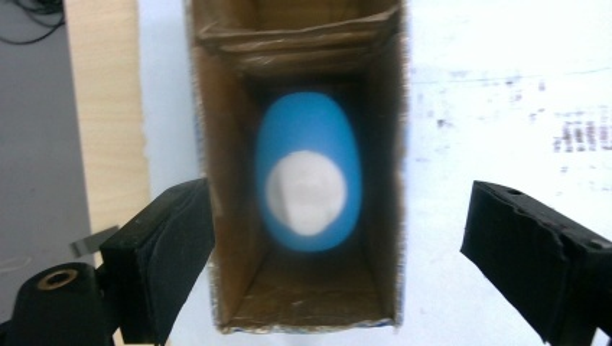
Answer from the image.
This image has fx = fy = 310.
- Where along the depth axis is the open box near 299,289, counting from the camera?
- 213 millimeters
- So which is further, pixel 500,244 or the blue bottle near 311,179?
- The blue bottle near 311,179
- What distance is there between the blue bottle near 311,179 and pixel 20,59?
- 1294 millimeters
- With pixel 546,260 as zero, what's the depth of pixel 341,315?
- 114 millimeters
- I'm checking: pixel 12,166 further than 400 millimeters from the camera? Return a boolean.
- True
